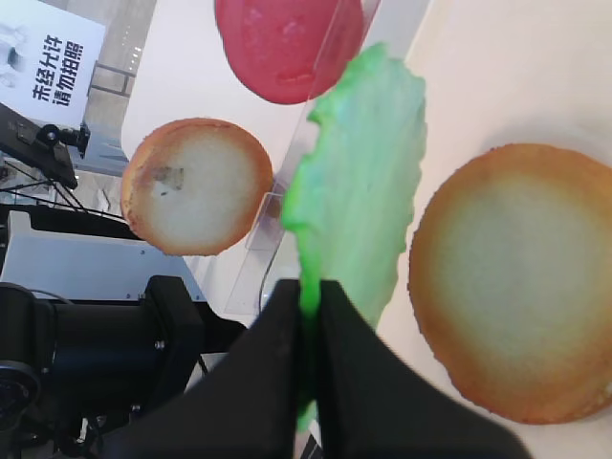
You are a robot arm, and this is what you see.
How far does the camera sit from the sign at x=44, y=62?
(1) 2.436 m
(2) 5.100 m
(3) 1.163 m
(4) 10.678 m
1
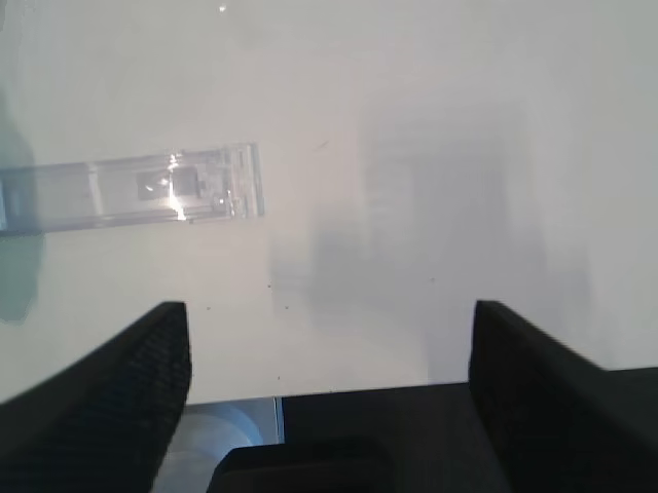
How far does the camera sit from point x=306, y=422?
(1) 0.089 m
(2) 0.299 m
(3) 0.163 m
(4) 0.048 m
2
